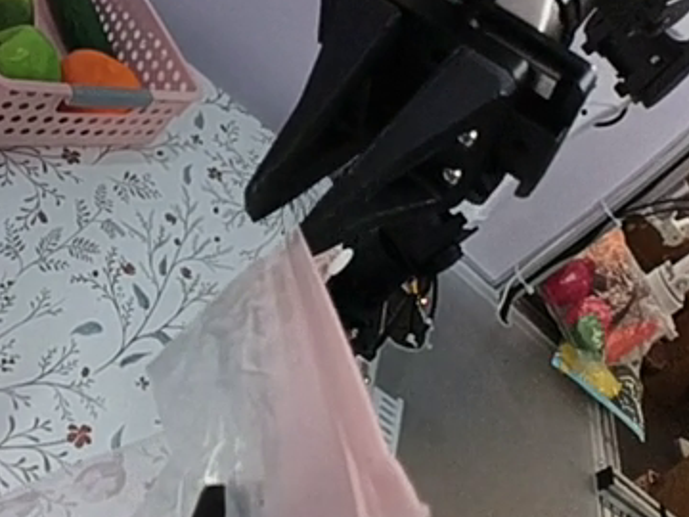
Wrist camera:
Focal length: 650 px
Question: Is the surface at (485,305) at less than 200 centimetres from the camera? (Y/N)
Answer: Y.

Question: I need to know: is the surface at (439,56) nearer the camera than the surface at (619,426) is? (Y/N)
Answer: Y.

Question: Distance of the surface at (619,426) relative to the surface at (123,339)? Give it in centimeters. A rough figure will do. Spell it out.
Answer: Eighty-two centimetres.

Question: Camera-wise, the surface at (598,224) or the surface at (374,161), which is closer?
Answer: The surface at (374,161).

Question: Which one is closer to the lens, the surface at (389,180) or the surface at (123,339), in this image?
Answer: The surface at (389,180).

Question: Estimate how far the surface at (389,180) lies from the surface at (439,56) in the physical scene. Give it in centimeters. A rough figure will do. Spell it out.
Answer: Five centimetres.

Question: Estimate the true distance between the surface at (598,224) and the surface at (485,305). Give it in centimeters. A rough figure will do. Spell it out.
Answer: Nineteen centimetres.

